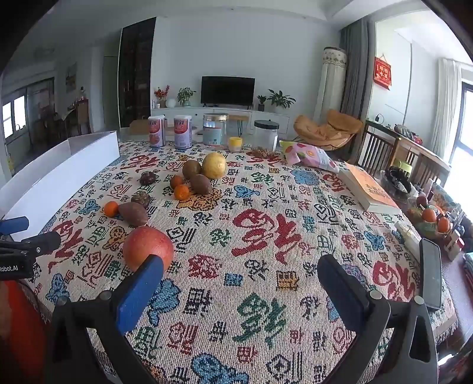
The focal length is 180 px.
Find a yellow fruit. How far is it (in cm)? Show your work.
Pixel: (214, 164)
Opposite edges: (202, 165), (226, 165)
Span in the image = 226 − 202 = 24 px
Real span ≈ 5.6 cm
Distance from the camera = focal length × real span / span in the image = 180 × 5.6 / 24 = 42.0 cm
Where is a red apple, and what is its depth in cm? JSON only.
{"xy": [143, 242], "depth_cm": 18.8}
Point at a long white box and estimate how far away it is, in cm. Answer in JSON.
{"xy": [97, 149], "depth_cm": 41.2}
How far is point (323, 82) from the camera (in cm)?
208.3
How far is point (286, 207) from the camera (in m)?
0.361
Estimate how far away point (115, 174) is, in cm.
43.6
